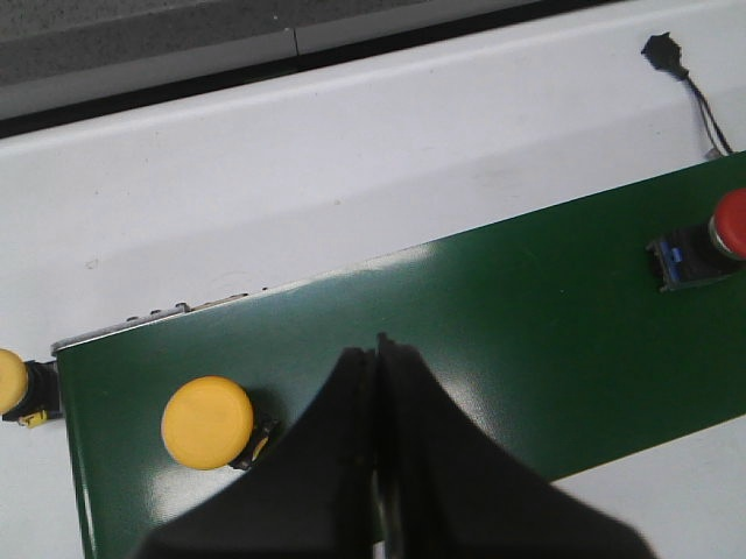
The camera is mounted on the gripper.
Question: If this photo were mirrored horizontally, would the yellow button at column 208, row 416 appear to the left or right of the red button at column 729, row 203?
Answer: right

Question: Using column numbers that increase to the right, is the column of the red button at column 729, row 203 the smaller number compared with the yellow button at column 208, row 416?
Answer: no

